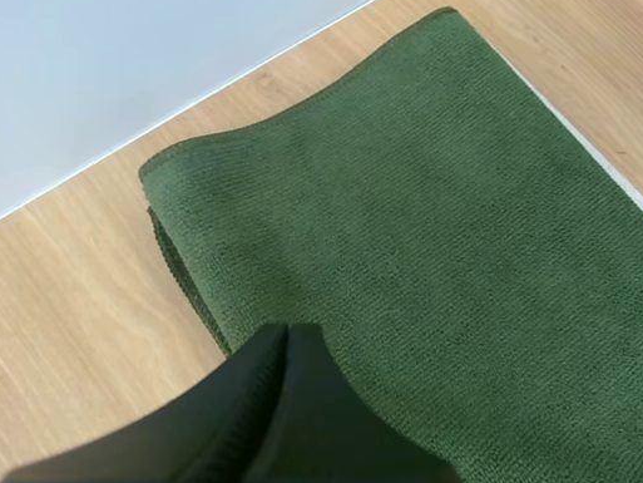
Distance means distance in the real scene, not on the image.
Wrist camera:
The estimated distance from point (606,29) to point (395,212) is 17.9 cm.
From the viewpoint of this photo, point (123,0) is 25.1 cm away.
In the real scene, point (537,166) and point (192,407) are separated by 20.1 cm, point to point.
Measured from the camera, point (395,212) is 21.9 cm away.
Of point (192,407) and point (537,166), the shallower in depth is point (192,407).
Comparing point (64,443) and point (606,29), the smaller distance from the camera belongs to point (64,443).
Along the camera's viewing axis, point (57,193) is 22.9 cm out.
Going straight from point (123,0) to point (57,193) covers 10.7 cm.
